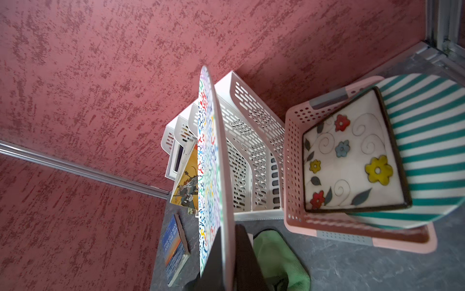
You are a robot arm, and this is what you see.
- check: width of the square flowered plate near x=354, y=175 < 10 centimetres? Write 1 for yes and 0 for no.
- 0
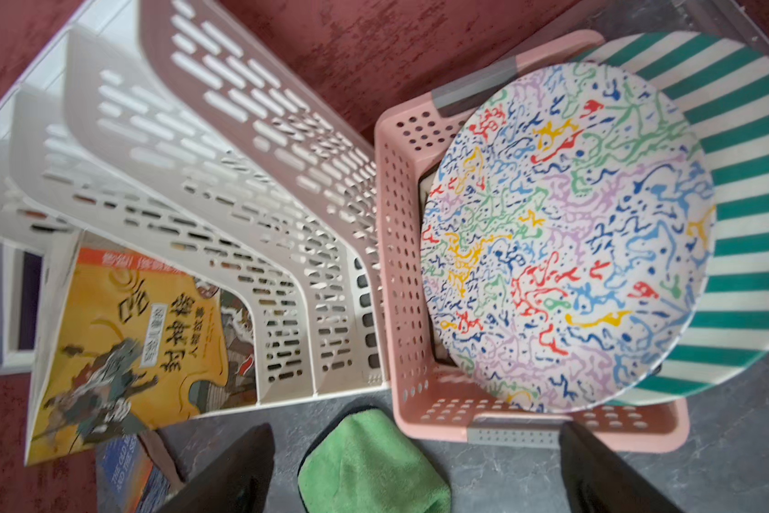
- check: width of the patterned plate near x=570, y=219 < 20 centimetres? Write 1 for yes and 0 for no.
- 0
